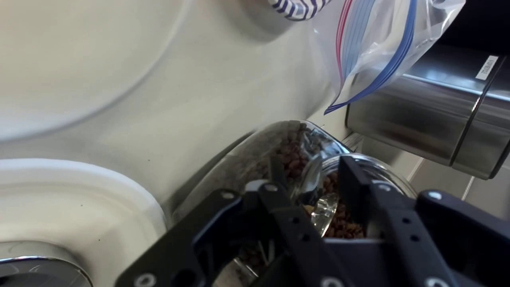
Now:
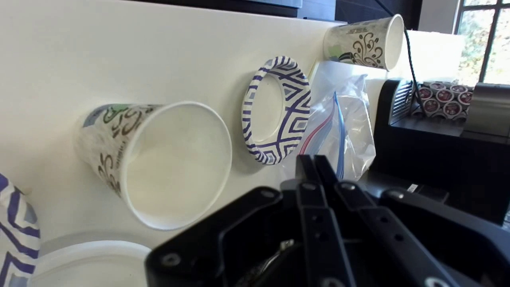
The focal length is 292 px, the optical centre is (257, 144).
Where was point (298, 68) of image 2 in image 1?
out of view
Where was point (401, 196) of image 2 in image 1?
on the gripper
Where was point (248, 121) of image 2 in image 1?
out of view
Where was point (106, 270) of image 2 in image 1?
[32, 203]
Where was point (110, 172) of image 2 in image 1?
out of view
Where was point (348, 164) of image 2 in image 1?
[421, 19]
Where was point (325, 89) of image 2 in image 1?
out of view
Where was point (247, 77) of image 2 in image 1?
out of view
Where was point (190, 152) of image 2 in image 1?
out of view
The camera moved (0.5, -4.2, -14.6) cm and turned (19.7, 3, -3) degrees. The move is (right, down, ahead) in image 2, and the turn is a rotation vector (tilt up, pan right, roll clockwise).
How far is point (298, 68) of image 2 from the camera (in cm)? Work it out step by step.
Same point in image 1: out of view, so can't triangulate
Depth ≈ 41.1 cm
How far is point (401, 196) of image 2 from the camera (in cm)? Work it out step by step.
Same point in image 1: it moves with the camera, so can't triangulate
Depth ≈ 11.8 cm
